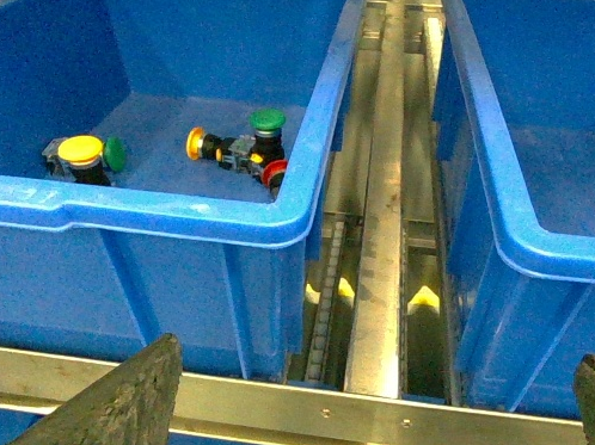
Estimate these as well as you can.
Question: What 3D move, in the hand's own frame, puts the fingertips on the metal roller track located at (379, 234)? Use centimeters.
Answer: Right: 3.5 cm; down: 12.8 cm; forward: 29.7 cm

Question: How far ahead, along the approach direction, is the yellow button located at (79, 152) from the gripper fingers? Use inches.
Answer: 14.4 in

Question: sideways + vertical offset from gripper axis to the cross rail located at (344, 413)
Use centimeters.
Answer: Right: 0.1 cm; down: 19.0 cm

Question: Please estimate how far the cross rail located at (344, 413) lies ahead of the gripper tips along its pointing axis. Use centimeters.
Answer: 15.0 cm

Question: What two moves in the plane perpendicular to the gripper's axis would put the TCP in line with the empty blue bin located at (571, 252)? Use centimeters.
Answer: Right: 10.1 cm; down: 3.8 cm

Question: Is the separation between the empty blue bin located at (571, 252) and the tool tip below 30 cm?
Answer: Yes

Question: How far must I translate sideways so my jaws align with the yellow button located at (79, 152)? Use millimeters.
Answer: Left: 250 mm

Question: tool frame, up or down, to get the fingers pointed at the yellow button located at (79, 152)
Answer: Down

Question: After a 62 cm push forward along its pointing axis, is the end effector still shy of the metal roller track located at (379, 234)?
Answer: No

